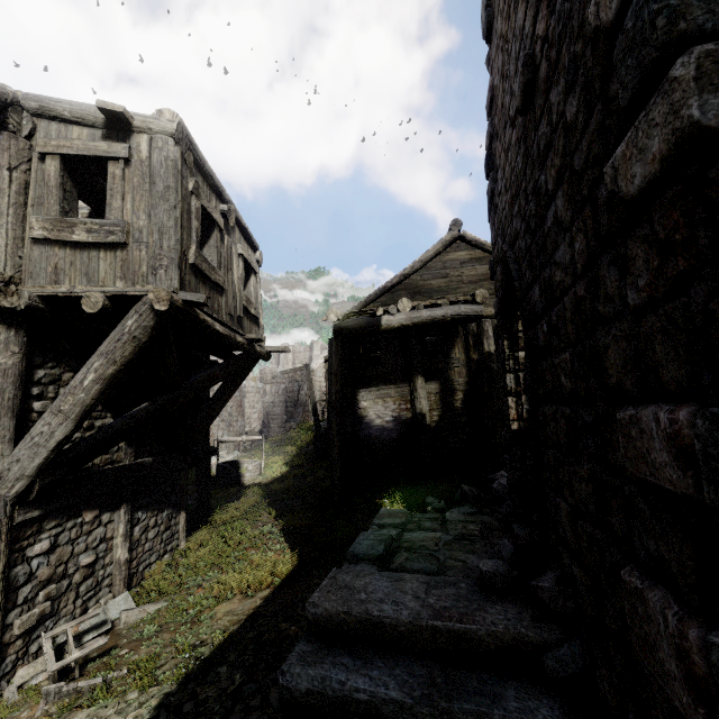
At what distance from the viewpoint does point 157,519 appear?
26.6ft

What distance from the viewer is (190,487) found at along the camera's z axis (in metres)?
18.0

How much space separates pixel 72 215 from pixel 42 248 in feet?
2.36

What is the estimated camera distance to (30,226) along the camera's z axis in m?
5.08

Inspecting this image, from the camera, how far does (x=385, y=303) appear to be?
13281mm

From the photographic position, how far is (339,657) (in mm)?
3117

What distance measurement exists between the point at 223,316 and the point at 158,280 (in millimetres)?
2017

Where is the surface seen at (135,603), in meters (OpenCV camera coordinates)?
(-3.98, 4.34, 6.39)

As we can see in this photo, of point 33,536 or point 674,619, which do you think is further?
point 33,536

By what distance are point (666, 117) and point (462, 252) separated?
12415 mm

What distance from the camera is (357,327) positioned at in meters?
10.8

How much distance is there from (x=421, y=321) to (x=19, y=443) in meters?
8.99

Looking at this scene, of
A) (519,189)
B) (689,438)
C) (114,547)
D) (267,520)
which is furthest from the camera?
(267,520)

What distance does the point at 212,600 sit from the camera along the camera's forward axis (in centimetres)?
631

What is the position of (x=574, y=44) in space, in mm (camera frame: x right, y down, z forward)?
(1379, -2020, 2305)

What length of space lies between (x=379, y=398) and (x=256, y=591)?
7.22m

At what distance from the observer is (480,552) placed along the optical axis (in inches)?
185

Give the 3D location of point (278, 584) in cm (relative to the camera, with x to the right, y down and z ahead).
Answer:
(-145, 402, 642)

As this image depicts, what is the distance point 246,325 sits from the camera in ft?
27.9

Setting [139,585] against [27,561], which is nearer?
[27,561]

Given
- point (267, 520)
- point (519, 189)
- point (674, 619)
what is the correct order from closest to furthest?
point (674, 619) → point (519, 189) → point (267, 520)

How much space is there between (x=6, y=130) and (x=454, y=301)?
10.1 meters

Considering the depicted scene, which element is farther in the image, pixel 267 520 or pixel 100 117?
pixel 267 520
